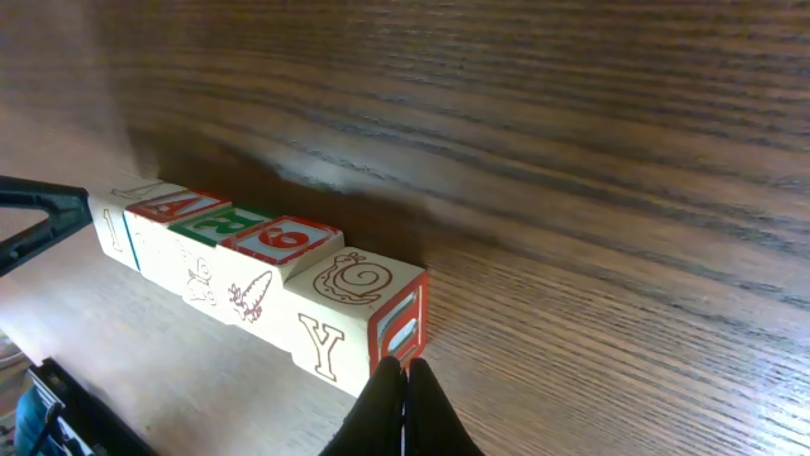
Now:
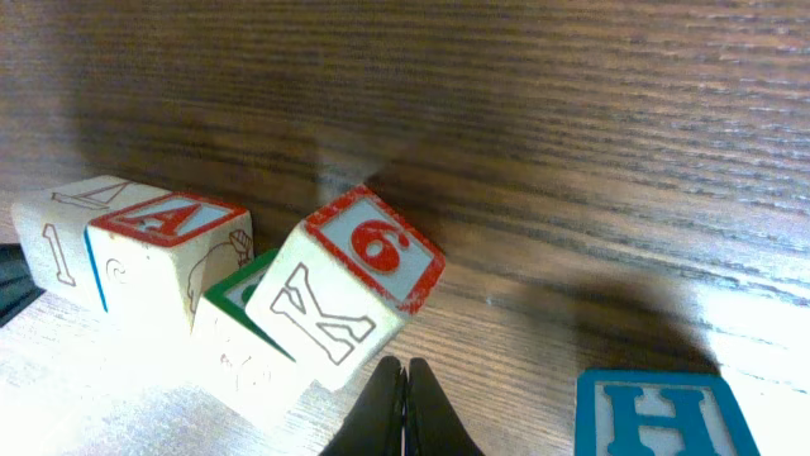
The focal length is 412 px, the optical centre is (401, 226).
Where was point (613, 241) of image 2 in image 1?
[509, 158]
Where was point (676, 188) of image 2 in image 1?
[556, 105]
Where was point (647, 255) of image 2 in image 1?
[537, 170]
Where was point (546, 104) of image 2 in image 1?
[449, 34]
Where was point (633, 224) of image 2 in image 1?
[523, 141]
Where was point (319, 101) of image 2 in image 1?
[291, 44]
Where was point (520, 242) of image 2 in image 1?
[439, 161]
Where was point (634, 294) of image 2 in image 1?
[530, 208]
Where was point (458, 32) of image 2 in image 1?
out of view
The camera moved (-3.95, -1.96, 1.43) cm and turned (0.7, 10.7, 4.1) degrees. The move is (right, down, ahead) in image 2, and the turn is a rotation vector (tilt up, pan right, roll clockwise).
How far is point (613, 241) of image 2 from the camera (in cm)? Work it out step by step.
Same point in image 1: (509, 158)
Lens distortion: small
With the camera's turn undone = (509, 158) rotated by (-0.7, -10.7, -4.1) degrees = (425, 160)
Parallax in x = 425 - 613 = -188 px
Pixels from centre = 425 - 401 = 24 px
Depth = (focal length * move right - pixels from centre * move ahead) / parallax = (412 * (-3.95) - 24 * 1.43) / (-188) = (-1627.4 - 34.32) / (-188) = -1661.72 / (-188) = 8.8 cm
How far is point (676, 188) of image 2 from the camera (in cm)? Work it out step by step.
Same point in image 1: (556, 105)
Lens distortion: small
With the camera's turn undone = (556, 105) rotated by (-0.7, -10.7, -4.1) degrees = (464, 109)
Parallax in x = 464 - 676 = -212 px
Pixels from centre = 464 - 401 = 63 px
Depth = (focal length * move right - pixels from centre * move ahead) / parallax = (412 * (-3.95) - 63 * 1.43) / (-212) = (-1627.4 - 90.09) / (-212) = -1717.49 / (-212) = 8.1 cm
